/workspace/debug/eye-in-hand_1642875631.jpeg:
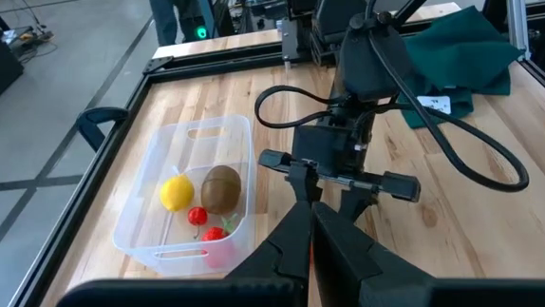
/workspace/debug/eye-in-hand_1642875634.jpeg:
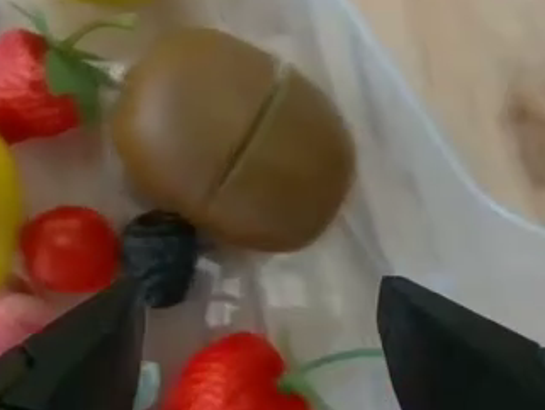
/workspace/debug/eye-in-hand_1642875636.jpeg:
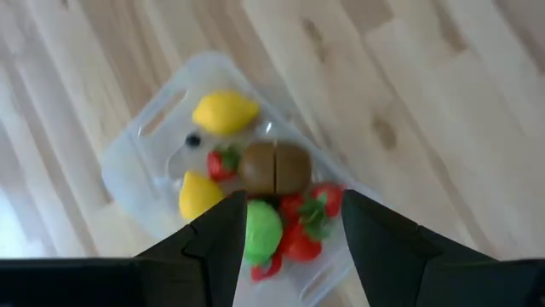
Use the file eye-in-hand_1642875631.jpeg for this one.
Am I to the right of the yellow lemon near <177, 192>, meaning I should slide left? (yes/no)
yes
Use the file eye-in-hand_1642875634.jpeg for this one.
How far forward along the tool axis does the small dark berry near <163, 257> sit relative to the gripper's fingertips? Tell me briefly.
Something like 3.7 cm.
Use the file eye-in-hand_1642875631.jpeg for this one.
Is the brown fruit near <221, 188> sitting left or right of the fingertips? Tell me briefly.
Left, as far as I can tell.
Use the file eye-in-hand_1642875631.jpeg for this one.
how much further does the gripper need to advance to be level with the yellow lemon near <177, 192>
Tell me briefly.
Something like 28.8 cm.
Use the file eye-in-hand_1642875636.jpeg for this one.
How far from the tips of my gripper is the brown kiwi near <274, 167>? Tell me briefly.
The gap is 12.4 cm.
